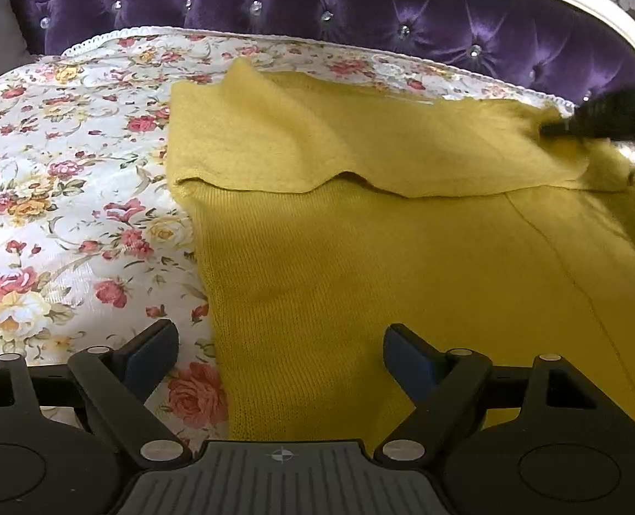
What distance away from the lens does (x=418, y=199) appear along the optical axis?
227 millimetres

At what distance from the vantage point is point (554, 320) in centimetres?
17.7

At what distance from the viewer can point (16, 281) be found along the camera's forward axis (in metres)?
0.138

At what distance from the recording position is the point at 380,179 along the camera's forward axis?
0.757ft

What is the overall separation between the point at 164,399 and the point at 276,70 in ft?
1.096

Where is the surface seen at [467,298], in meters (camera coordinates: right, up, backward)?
(0.068, -0.019, -0.177)

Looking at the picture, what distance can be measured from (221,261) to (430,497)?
0.432 feet

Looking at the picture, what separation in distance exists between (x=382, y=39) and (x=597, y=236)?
1.145 feet

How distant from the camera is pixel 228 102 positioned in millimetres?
270

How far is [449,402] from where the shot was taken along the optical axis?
78 millimetres

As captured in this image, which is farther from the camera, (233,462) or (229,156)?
(229,156)

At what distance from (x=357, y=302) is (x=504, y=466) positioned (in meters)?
0.110

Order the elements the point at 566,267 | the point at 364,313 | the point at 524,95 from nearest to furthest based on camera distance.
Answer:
the point at 364,313, the point at 566,267, the point at 524,95

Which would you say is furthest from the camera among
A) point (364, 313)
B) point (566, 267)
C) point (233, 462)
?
point (566, 267)

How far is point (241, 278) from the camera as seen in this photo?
161mm

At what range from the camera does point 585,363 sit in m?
0.161

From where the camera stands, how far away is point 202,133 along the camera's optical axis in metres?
0.237

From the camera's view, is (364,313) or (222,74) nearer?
(364,313)

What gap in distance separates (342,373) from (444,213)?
123 millimetres

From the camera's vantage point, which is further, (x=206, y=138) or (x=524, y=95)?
(x=524, y=95)

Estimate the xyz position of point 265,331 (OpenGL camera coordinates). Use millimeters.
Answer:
(-19, -27, -145)

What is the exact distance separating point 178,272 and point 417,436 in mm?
121

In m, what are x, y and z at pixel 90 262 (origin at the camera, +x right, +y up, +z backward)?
(-0.095, -0.003, -0.154)
